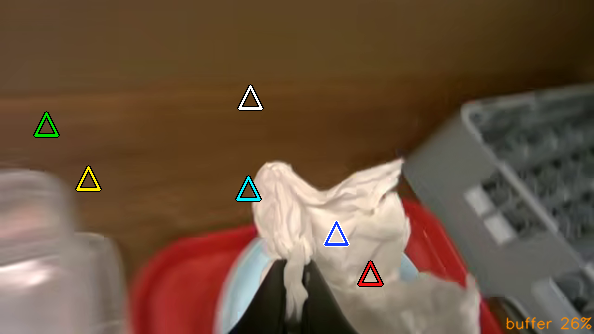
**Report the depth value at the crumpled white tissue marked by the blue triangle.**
~134 millimeters

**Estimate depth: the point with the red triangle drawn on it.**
~126 millimeters

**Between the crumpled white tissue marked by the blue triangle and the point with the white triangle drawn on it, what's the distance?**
~278 millimeters

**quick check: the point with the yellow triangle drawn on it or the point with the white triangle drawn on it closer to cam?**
the point with the yellow triangle drawn on it

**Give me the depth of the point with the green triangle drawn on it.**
~290 millimeters

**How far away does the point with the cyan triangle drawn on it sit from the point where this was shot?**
~306 millimeters

